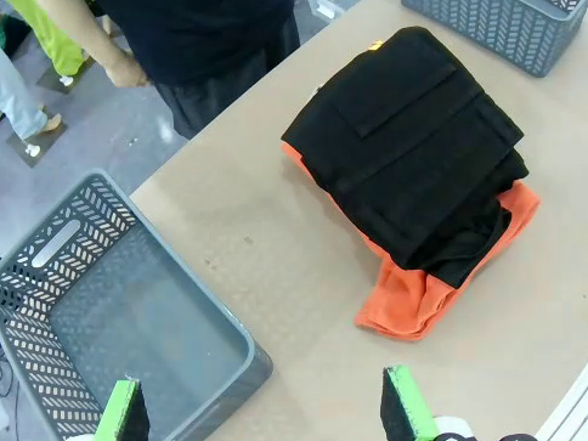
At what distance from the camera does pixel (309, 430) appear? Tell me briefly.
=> Maybe 435 mm.
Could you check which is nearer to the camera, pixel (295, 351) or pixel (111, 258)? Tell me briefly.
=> Pretty sure it's pixel (295, 351).
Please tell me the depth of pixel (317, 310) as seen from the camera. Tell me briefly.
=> 491 mm from the camera.
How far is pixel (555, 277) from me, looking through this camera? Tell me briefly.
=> Pixel (555, 277) sits about 454 mm away.
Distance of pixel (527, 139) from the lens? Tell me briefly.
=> It's about 535 mm away.
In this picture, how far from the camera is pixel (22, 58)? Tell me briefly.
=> 2432 mm or so.
